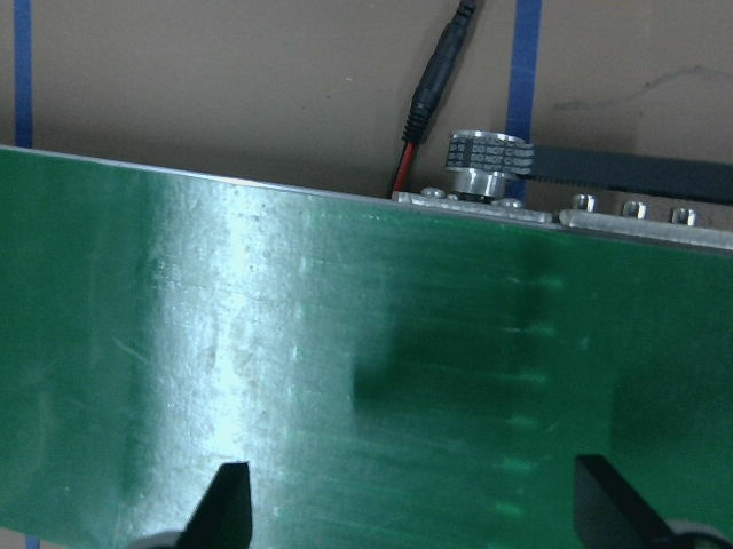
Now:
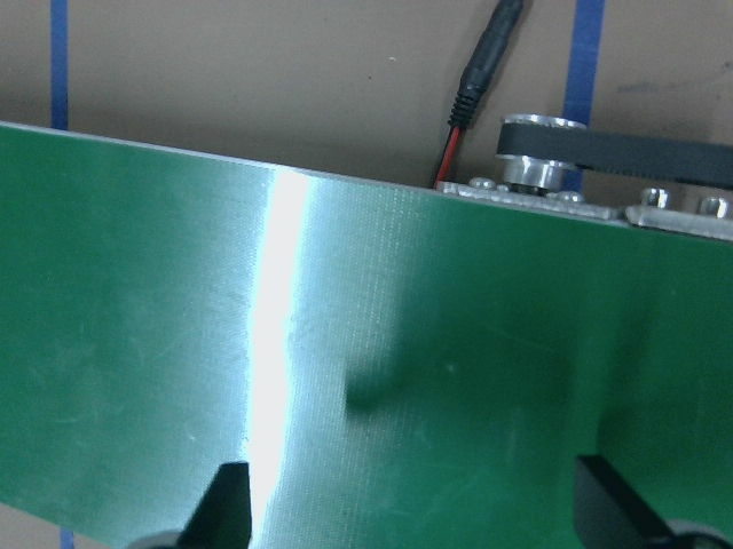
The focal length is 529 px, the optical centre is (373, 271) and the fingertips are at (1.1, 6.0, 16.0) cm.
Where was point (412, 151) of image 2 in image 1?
[369, 165]
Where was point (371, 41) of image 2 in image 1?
[329, 64]
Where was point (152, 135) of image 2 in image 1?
[120, 152]
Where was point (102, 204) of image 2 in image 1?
[72, 219]
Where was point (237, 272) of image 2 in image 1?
[211, 282]
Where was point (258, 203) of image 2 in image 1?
[229, 216]
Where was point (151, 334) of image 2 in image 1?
[124, 341]
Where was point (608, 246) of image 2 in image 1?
[546, 246]
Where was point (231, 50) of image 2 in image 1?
[194, 72]
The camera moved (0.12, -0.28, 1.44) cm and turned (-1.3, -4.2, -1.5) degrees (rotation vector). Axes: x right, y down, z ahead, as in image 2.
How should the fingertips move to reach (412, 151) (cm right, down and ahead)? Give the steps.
Match in image 1: (369, 165)
Lens distortion: small
With the camera's turn undone = (369, 165) rotated by (1.3, 4.2, 1.5) degrees = (411, 153)
Shift in y = 153 - 151 = 2 px, too small to triangulate
Depth ~ 22.0 cm
Right of the camera = (x - centre x) * depth / focal length = (412 - 373) * 22.0 / 529 = 1.6 cm
Down from the camera = (y - centre y) * depth / focal length = (151 - 271) * 22.0 / 529 = -5.0 cm
Offset = (right, down, depth) - fingertips = (1.6, -5.0, 22.0) - (1.1, 6.0, 16.0) = (0.5, -11.0, 6.0) cm
Between the fingers? no
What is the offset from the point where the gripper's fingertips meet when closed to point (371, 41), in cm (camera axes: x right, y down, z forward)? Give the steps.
Match in image 1: (329, 64)
Lens distortion: small
With the camera's turn undone = (329, 64) rotated by (1.3, 4.2, 1.5) degrees = (373, 50)
Shift in y = 50 - 41 = 9 px, too small to triangulate
Depth ~ 21.9 cm
Right of the camera = (x - centre x) * depth / focal length = (371 - 373) * 21.9 / 529 = -0.1 cm
Down from the camera = (y - centre y) * depth / focal length = (41 - 271) * 21.9 / 529 = -9.5 cm
Offset = (right, down, depth) - fingertips = (-0.1, -9.5, 21.9) - (1.1, 6.0, 16.0) = (-1.2, -15.5, 5.9) cm
Between the fingers? no
